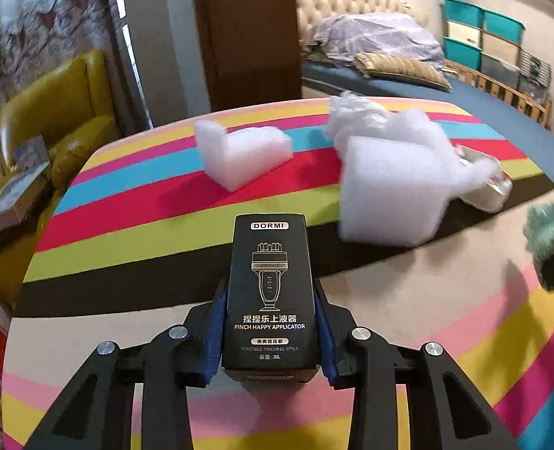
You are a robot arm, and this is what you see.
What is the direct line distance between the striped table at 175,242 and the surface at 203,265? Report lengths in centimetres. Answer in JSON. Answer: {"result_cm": 3.6}
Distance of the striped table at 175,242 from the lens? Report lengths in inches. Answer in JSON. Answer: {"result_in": 7.2}
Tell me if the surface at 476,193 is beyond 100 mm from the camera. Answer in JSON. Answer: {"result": true}
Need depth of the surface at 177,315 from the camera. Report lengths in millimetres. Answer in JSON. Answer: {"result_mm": 139}
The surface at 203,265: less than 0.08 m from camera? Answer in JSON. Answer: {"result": false}
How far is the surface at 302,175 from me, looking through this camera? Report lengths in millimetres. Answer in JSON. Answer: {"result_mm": 232}
